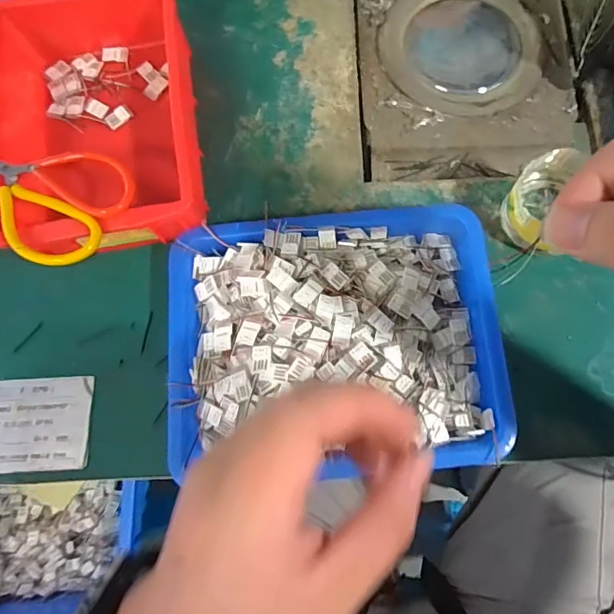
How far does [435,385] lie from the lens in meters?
0.32

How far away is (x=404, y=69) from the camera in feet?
1.28

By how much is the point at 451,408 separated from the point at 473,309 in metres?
0.07

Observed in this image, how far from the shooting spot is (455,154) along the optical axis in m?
0.38

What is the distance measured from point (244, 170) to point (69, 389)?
197 mm

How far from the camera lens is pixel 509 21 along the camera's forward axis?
0.39 meters

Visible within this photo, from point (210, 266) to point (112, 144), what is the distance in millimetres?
132

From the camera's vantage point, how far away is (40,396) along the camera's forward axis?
0.35 meters

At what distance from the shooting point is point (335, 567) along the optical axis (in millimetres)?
175

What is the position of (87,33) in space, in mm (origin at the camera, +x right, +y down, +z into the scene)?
(-170, -216, 390)

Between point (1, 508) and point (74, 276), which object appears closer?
point (74, 276)

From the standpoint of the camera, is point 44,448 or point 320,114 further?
point 320,114

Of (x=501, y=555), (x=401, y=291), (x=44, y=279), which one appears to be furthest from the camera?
(x=501, y=555)

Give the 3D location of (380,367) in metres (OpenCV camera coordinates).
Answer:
(0.049, 0.038, 0.316)

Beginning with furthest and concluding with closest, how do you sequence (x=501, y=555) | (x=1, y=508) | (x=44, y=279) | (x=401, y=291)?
(x=1, y=508), (x=501, y=555), (x=44, y=279), (x=401, y=291)

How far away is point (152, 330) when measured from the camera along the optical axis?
1.184ft

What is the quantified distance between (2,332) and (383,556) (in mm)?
311

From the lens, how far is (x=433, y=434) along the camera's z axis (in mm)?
308

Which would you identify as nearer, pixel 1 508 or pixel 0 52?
pixel 0 52

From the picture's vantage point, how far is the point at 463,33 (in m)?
0.39

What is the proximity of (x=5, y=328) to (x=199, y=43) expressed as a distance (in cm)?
26.2

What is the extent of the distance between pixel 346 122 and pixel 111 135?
18.5 cm

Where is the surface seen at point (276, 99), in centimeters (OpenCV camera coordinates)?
(-2.3, -17.0, 39.2)
